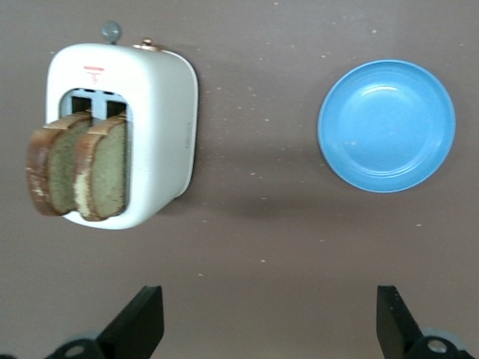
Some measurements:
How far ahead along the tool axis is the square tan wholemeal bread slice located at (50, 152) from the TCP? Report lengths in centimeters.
20.0 centimeters

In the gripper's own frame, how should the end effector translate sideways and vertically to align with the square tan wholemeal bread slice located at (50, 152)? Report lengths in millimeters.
234 millimeters left / 48 millimeters up

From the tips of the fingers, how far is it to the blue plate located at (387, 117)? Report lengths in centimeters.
43.1 centimeters

